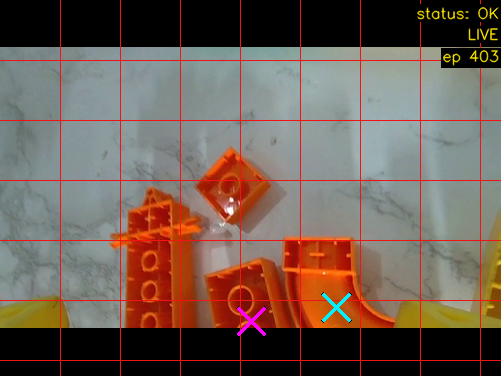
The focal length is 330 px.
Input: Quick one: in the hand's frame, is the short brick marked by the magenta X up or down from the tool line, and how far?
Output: down: 4.3cm
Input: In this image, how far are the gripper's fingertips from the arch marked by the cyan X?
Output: 7.1cm
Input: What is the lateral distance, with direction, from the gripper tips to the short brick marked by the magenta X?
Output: right: 0.9cm
